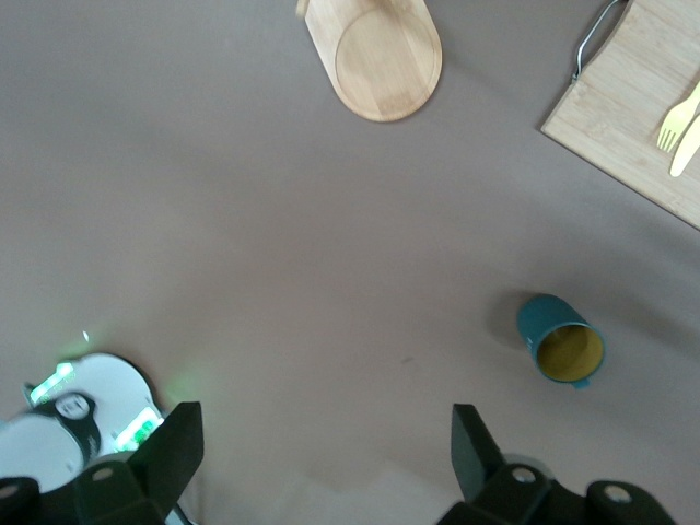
Estimate depth: the surface at (571,299). Answer in mm.

582 mm

Would you say the cup seen at (562,340) or the surface at (551,58) is farther from the camera?

The cup seen at (562,340)

In three-dimensional space, how far apart are the cup seen at (562,340) and the surface at (323,276)? Answer in mm.

343 mm

Say whether the surface at (106,95) is located less than 200 mm from the camera that shot this.

No

Please estimate how far the surface at (131,125) lies from the surface at (551,58). Answer in mm.

548 mm

